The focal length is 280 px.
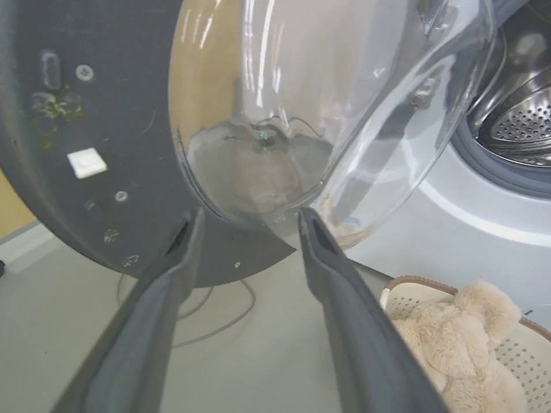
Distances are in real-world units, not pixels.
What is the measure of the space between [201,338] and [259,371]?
131mm

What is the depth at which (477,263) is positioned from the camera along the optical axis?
1.810ft

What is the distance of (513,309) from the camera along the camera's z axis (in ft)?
1.466

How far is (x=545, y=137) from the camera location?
640 mm

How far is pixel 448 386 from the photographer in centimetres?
43.6

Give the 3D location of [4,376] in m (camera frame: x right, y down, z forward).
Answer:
(-0.504, 0.319, 0.466)

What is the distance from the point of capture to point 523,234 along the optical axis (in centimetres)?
49.3

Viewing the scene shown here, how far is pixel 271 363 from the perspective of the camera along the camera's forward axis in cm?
53.2

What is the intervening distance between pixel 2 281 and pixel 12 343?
0.672 feet

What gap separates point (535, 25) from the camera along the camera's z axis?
595 millimetres

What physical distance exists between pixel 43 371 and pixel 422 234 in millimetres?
770

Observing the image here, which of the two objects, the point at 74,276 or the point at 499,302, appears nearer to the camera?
the point at 499,302

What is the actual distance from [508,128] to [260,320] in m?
0.757

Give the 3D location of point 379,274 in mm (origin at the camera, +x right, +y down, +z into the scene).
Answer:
(244, 163, 692)

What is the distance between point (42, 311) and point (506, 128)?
1177 mm

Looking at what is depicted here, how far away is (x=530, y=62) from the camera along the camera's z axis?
637 millimetres

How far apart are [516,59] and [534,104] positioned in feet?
0.363

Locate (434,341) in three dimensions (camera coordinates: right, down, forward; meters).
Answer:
(0.247, 0.212, 0.452)

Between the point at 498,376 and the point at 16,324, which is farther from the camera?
the point at 16,324

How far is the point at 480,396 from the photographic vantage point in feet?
1.354

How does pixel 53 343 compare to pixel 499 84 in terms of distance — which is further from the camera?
pixel 499 84
